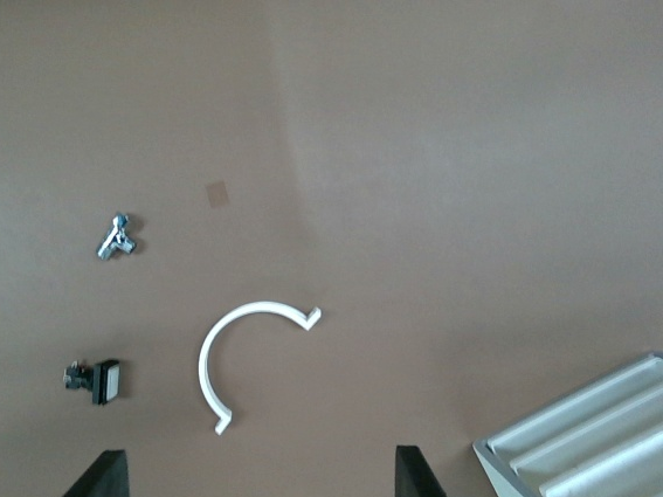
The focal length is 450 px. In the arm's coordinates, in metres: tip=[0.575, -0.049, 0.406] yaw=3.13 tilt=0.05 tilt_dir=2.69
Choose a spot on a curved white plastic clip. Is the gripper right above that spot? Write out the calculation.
Curved white plastic clip: at (277, 309)
Spot straight below the gripper: (271, 301)
Gap right in the image ~ 0.008 m
Gap up in the image ~ -0.009 m
Image right, in the arm's axes = (cos(yaw), sin(yaw)) = (cos(3.13), sin(3.13)) = (-1.000, 0.012)
Image up, in the arm's axes = (-sin(yaw), cos(yaw)) = (-0.012, -1.000)
Move = gap right * image right + gap up * image up = 0.008 * (-1.000, 0.012) + (-0.009) * (-0.012, -1.000) = (-0.008, 0.009) m
Target = tip + move = (0.575, -0.049) + (-0.008, 0.009) = (0.567, -0.040) m
Distance to move = sqrt((-0.008)**2 + 0.009**2) = 0.012 m
Lined up (within 0.02 m)? 0.012 < 0.02, so yes
